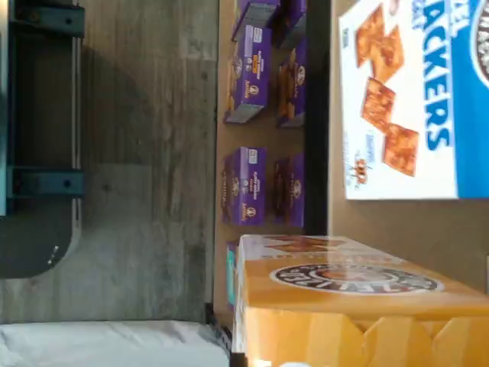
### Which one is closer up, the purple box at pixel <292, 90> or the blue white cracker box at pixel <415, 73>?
blue white cracker box

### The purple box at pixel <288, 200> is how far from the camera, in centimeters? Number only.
90.7

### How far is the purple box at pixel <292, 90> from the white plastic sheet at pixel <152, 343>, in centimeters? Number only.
59.1

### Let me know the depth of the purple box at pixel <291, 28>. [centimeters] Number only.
92.9

